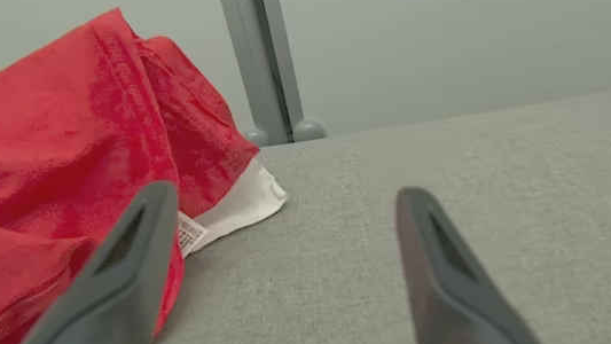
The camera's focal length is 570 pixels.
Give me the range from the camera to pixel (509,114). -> 37.6 centimetres.
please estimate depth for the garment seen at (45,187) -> 23.1 centimetres.
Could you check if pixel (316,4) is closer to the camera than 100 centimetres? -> Yes.
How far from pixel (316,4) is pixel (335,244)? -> 40.4 centimetres.
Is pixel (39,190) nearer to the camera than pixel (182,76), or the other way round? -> Pixel (39,190).
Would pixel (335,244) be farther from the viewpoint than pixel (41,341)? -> Yes.
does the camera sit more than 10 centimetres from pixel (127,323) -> No.
